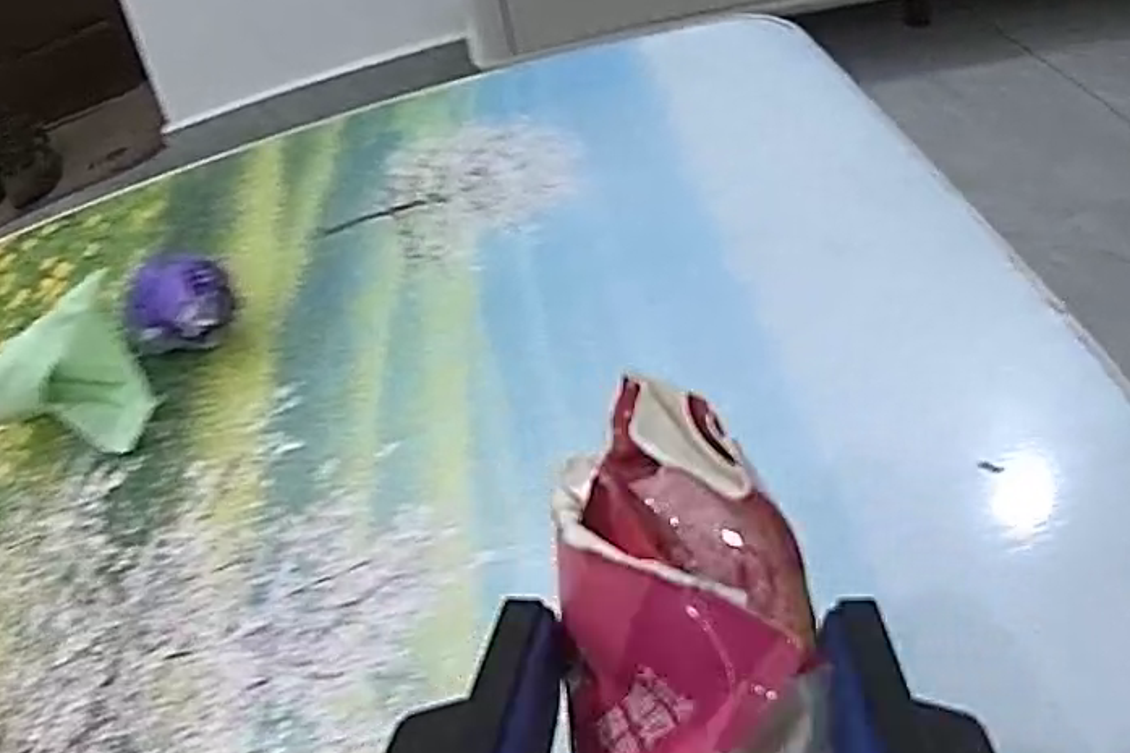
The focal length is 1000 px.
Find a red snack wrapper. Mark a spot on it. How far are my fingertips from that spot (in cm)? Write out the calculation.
Where the fingertips would meet: pixel (690, 624), depth ≈ 13.1 cm
Red snack wrapper: pixel (701, 740), depth ≈ 10.0 cm
Forward = object depth - fingertip depth = 10.0 - 13.1 = -3.1 cm
Right of the fingertips ≈ 0.1 cm
Down from the fingertips ≈ 0.5 cm
Total distance = sqrt(forward^2 + right^2 + down^2) = sqrt((-3.1)^2 + 0.1^2 + 0.5^2) = 3.1 cm
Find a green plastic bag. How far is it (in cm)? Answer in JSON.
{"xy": [72, 366], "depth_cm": 31.7}
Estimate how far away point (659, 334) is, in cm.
33.2
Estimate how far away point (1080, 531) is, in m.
0.246
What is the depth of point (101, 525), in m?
0.297
